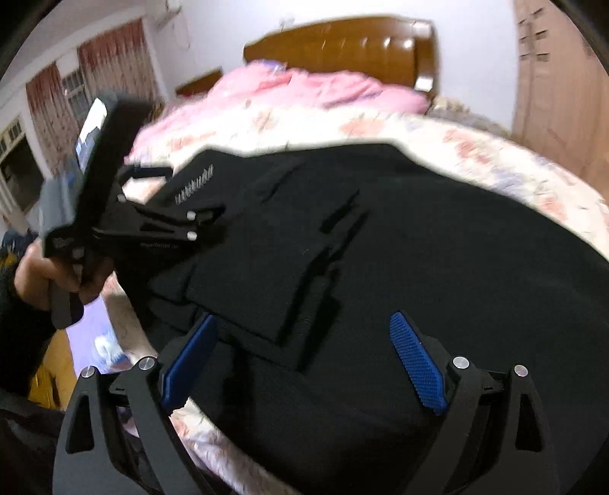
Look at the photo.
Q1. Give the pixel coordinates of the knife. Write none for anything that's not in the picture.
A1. none

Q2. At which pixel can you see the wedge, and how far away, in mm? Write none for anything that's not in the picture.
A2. none

